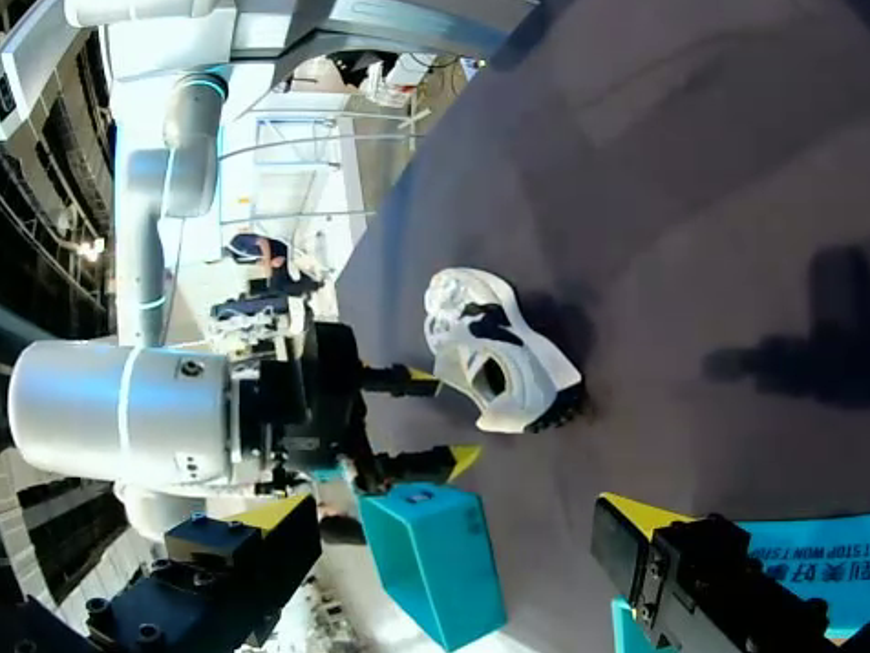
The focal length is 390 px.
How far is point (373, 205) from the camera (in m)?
2.824
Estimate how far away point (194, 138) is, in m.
0.459
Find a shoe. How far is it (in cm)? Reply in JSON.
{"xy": [523, 386], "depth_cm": 40.3}
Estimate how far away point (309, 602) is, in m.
7.076
